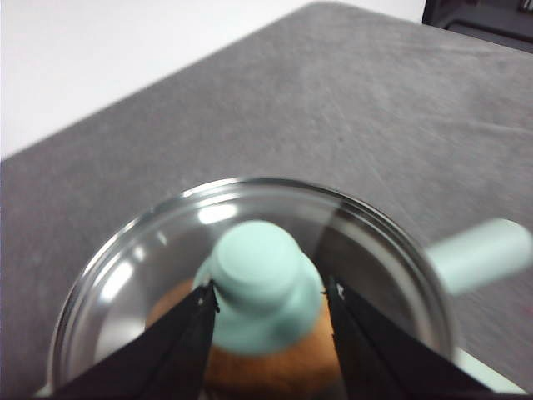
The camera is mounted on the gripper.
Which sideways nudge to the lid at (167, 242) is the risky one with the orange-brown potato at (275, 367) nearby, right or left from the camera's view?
right
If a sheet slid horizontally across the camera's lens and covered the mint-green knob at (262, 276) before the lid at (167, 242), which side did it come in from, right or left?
right
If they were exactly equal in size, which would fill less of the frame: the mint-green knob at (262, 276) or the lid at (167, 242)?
the lid
